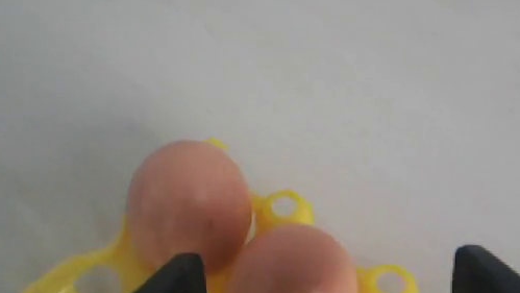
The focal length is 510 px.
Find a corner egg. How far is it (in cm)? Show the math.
Location: (188, 205)
Endpoints: (127, 201), (251, 210)
Span in pixels = √((251 − 127)² + (210 − 201)²) = 124 px
Real span ≈ 4.2 cm
Depth = focal length × real span ÷ span in pixels = 510 × 4.2 ÷ 124 = 17.3 cm
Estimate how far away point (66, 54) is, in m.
0.299
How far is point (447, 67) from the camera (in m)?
0.290
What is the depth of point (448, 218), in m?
0.238
